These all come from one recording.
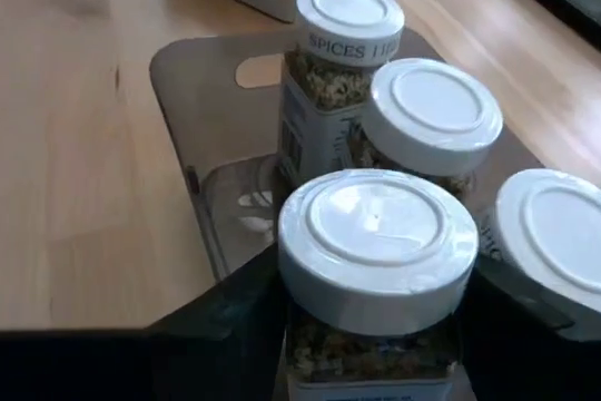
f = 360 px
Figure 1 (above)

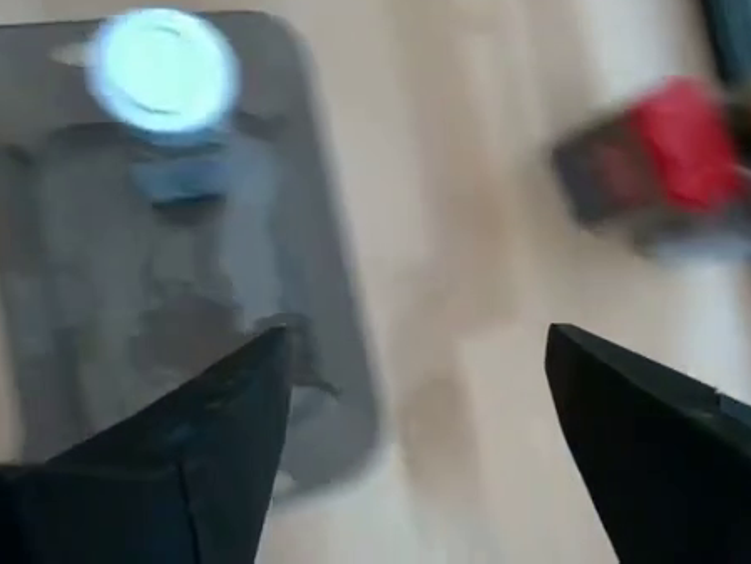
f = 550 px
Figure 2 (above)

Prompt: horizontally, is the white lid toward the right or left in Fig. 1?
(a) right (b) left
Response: a

